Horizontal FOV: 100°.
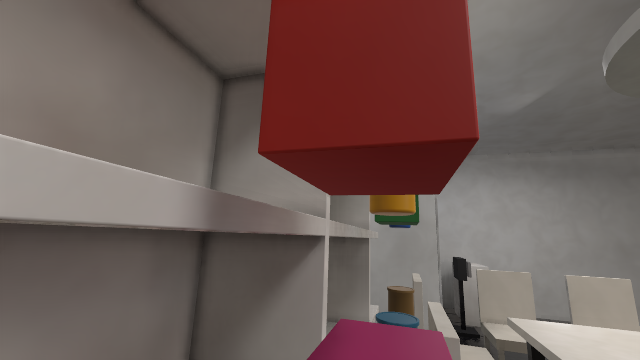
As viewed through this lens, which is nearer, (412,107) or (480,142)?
(412,107)

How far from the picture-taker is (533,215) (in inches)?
213.53

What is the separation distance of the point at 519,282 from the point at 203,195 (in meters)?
3.689

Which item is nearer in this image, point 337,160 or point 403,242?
point 337,160

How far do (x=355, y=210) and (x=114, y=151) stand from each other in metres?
0.964

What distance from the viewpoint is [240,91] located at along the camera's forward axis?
0.695 meters

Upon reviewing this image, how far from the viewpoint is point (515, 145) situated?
5303 mm

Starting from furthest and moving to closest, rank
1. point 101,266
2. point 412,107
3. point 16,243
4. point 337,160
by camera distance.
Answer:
point 101,266, point 16,243, point 337,160, point 412,107

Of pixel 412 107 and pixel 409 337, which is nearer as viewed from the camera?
pixel 412 107

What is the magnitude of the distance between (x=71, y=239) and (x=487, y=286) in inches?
141.89

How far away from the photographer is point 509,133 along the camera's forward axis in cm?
473.8

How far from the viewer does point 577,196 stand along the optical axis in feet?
17.298

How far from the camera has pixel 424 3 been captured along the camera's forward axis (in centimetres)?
16.3

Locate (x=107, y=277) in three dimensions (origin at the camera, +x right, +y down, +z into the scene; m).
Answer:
(-0.340, 0.156, 0.430)

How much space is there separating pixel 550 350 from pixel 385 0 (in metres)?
2.170

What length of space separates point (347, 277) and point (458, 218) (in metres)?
5.459

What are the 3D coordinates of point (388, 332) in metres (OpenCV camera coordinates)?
(0.089, 0.198, 0.349)

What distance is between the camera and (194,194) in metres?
0.211

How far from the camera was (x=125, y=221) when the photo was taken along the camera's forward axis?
15.8 centimetres

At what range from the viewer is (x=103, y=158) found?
42.9 cm

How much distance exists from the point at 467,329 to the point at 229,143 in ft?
15.880

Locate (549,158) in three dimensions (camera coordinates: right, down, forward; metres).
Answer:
(4.729, -0.443, 5.545)

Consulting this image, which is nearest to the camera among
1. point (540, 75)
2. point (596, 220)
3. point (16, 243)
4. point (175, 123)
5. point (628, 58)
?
point (16, 243)
